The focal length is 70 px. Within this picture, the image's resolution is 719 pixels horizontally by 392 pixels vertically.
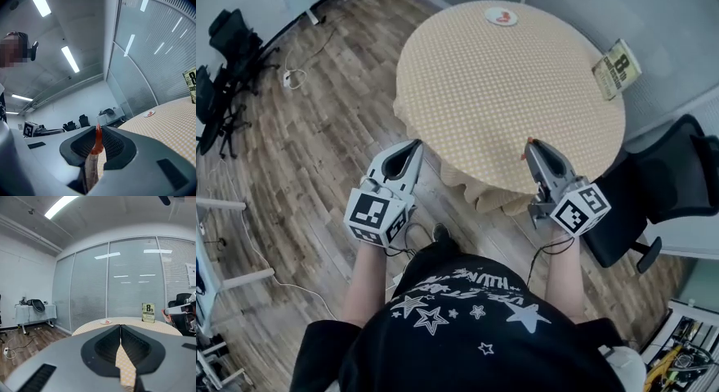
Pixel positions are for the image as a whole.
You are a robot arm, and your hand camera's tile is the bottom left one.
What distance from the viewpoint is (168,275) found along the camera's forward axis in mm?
768

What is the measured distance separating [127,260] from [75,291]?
145.0 centimetres

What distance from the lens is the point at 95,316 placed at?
4.895ft

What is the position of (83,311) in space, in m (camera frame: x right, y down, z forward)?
(-0.343, 0.419, 1.665)

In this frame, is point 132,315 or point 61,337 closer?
point 132,315

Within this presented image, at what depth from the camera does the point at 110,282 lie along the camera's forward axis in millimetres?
1362

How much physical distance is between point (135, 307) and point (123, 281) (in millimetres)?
550

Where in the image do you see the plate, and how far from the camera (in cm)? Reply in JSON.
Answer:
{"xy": [105, 321], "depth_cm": 89.3}

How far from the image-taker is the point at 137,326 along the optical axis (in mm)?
645

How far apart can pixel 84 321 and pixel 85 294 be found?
0.644 m

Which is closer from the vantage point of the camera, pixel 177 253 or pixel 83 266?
pixel 177 253

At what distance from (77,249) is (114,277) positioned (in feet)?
5.200

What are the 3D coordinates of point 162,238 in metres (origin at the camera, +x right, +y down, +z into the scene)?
(1.284, -1.231, 0.777)

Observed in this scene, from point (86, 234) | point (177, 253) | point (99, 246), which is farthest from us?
point (86, 234)

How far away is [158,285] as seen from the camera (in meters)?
0.880

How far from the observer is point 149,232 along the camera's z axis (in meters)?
0.916

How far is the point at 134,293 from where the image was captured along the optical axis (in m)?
1.103

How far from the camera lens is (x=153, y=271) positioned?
0.930 meters
